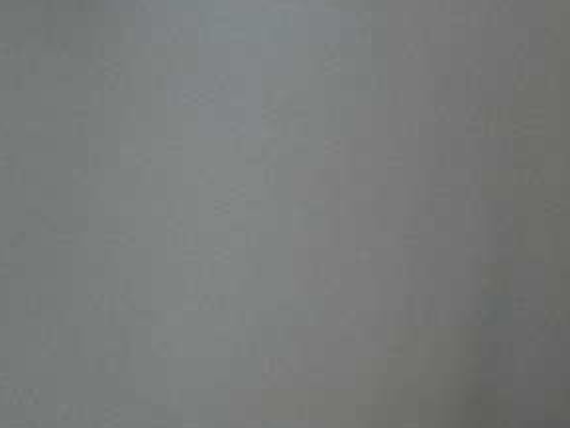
(1) What depth does the camera see the spot at column 413, row 262 at, in centimetres?
Solution: about 23.8 cm
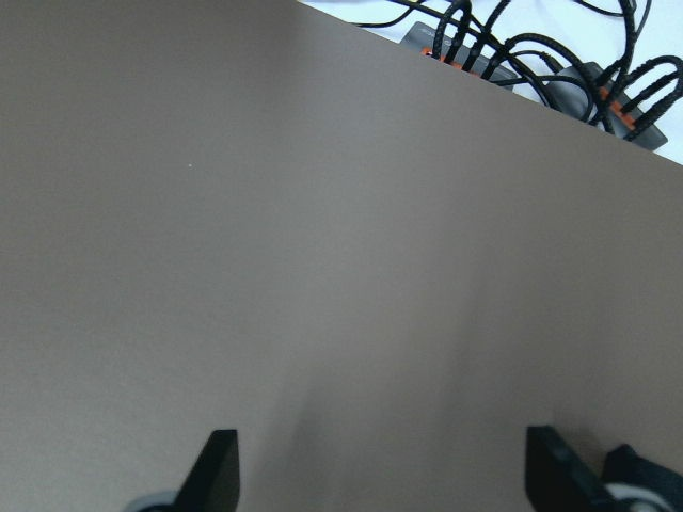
(2) What depth does the camera see the spot at column 310, row 446 at, in centimetres?
Solution: about 19.3 cm
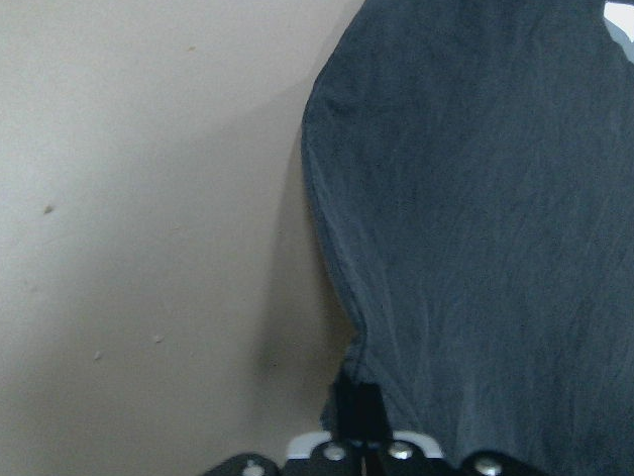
(3) What depth does the camera see the spot at column 174, row 285 at, in centimetres?
Solution: about 26.2 cm
